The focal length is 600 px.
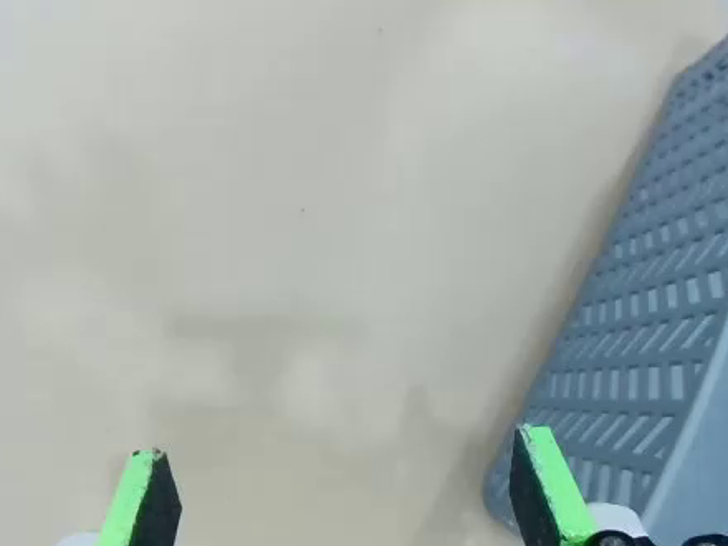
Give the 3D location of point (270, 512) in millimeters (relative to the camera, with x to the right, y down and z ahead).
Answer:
(-39, 99, 234)

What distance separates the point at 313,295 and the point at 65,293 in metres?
0.11

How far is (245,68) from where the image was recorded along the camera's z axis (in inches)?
10.33

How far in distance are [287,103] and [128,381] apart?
13.9 cm

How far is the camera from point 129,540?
0.10 m

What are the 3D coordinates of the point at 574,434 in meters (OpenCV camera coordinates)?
(0.077, 0.058, 0.205)

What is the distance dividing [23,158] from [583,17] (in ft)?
0.97

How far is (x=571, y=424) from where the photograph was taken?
21.0cm

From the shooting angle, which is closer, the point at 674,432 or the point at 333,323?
the point at 674,432

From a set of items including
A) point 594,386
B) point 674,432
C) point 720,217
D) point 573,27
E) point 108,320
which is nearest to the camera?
point 674,432

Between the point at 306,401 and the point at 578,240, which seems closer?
the point at 306,401

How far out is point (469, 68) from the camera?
28.3cm

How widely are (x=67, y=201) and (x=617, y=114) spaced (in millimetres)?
275

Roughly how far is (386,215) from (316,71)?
75mm

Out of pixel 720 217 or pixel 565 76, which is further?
pixel 565 76

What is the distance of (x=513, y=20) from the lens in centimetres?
29.3

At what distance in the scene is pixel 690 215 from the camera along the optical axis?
0.685 feet

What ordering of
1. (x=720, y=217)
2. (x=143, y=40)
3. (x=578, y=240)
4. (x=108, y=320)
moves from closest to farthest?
(x=720, y=217)
(x=108, y=320)
(x=143, y=40)
(x=578, y=240)

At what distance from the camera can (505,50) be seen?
28.9 centimetres

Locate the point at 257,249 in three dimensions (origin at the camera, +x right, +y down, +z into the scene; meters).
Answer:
(-0.045, -0.010, 0.251)

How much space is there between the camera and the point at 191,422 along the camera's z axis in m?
0.23

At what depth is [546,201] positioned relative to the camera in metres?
0.28

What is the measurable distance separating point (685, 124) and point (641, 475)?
0.19m
